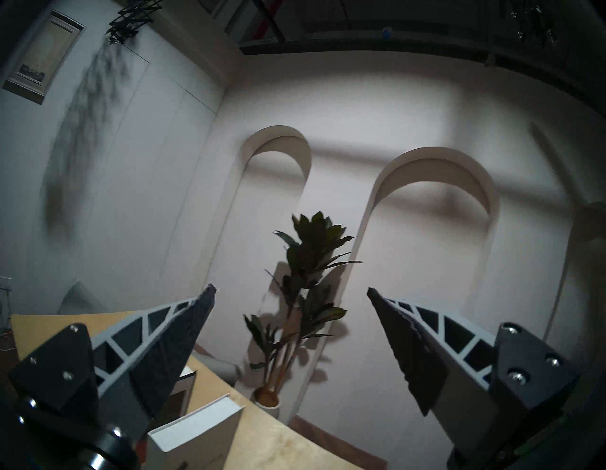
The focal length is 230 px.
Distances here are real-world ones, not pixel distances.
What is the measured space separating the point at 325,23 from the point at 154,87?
319.3 cm

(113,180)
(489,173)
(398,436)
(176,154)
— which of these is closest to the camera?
(489,173)

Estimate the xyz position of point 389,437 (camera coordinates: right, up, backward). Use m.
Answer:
(0.656, -1.446, -1.368)

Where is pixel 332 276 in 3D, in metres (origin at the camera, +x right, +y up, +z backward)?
(0.244, -0.293, -1.547)

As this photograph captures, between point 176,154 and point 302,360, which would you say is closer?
point 302,360

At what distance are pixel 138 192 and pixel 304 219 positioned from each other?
1.474m

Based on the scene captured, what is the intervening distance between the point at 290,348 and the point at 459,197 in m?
1.574

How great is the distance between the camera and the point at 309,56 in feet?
6.308

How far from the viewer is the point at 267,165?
84.60 inches

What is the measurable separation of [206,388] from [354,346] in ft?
3.894

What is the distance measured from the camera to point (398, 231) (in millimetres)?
1610

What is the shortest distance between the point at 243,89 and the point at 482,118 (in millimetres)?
2064

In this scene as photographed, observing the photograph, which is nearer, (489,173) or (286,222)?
(489,173)

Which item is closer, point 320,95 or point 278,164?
point 320,95

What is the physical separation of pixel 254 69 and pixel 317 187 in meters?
1.500

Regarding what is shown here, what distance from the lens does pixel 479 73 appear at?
4.359 ft

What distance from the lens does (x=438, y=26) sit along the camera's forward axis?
2426 millimetres

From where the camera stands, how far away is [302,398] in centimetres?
163.4

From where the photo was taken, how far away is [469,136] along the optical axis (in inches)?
52.27

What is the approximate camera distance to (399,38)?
5.222ft

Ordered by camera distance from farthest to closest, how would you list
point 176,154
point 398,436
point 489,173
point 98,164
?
1. point 176,154
2. point 98,164
3. point 398,436
4. point 489,173

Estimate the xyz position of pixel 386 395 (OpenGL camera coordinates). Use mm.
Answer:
(621, -1119, -1447)

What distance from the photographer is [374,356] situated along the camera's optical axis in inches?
60.34
